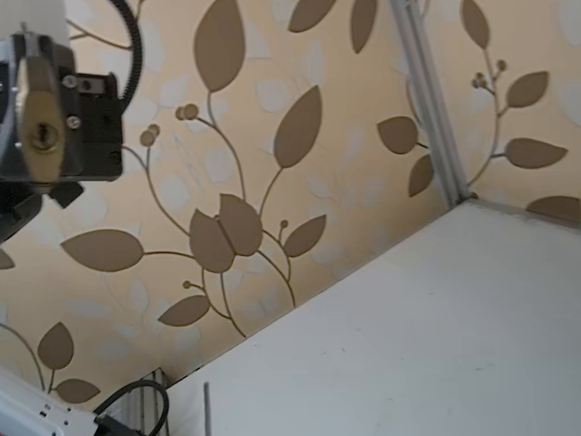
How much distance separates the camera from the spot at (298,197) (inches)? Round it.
32 inches
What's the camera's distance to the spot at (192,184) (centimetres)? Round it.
73 centimetres
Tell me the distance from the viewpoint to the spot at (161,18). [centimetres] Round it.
66 centimetres
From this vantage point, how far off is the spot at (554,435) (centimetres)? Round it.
44 centimetres
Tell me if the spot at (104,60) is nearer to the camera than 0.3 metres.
no
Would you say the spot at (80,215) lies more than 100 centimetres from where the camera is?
no
